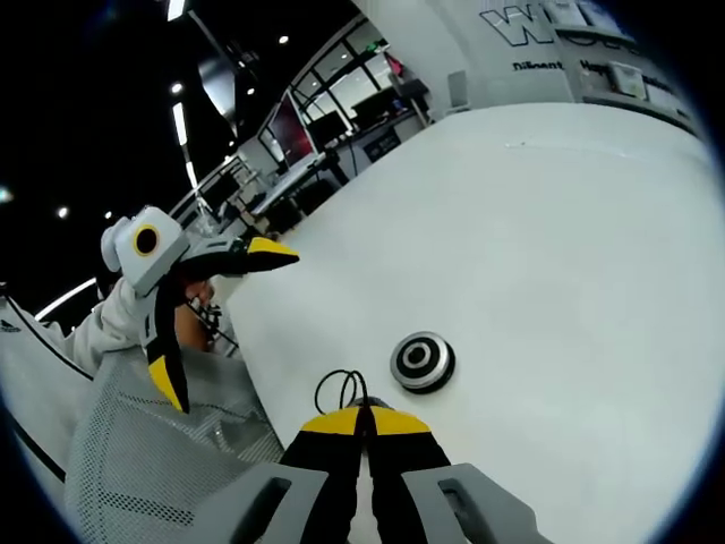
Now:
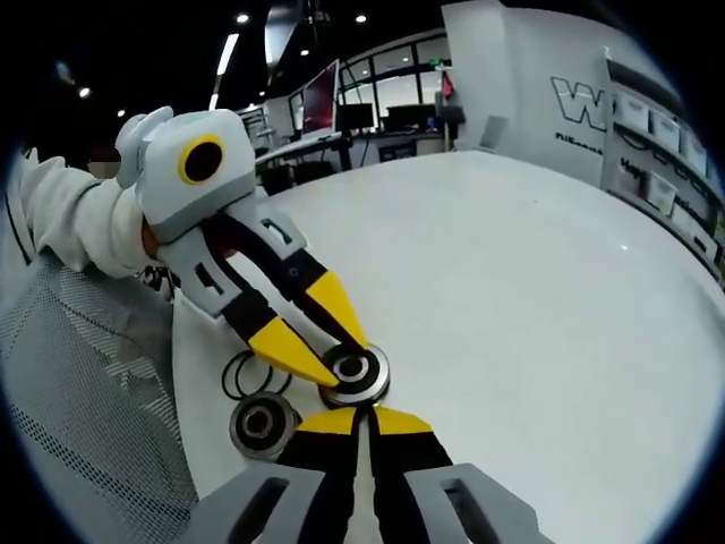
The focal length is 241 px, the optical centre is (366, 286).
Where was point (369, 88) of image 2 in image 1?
[326, 97]
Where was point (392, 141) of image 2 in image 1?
[372, 136]
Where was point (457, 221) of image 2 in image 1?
[459, 194]
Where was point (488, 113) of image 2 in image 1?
[445, 73]
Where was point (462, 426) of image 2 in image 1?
[520, 373]
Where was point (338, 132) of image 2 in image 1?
[321, 152]
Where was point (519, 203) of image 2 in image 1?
[507, 152]
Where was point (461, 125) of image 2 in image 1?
[426, 95]
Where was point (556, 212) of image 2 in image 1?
[543, 146]
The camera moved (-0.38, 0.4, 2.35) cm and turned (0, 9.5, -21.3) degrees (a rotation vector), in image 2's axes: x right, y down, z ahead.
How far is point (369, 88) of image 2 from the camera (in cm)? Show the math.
Same point in image 1: (326, 97)
Lens distortion: too large to triangulate
Depth by eye ≈ 254.0 cm
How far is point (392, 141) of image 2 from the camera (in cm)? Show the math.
Same point in image 1: (372, 136)
Lens distortion: too large to triangulate
Depth by eye ≈ 160.3 cm
